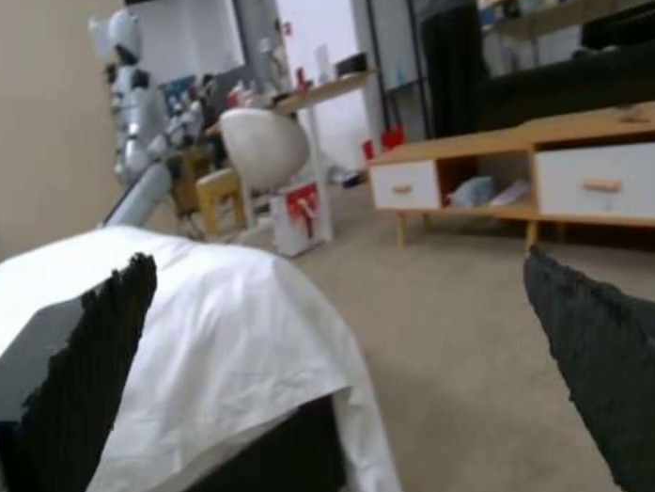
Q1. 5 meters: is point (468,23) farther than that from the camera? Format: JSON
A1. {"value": false}

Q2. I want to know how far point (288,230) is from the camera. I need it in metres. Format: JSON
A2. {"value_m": 2.93}

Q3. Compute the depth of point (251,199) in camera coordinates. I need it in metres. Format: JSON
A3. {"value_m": 4.19}

